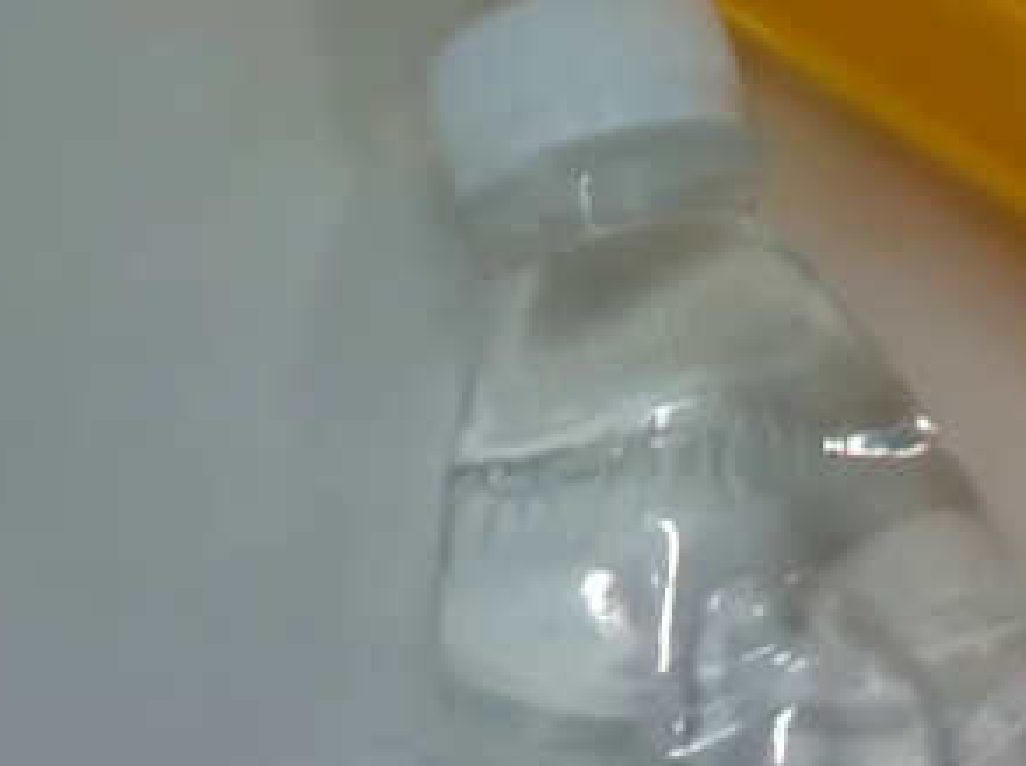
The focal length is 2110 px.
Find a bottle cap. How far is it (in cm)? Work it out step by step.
Location: (611, 54)
Edge pixels: (436, 111), (727, 35)
Size in the image = √((727 − 436)² + (111 − 35)²) = 301 px
Actual size ≈ 3.2 cm
Depth = focal length × actual size / size in the image = 2110 × 3.2 / 301 = 22.4 cm
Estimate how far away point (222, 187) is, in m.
0.254
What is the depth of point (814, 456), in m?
0.208
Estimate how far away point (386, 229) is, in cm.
25.2
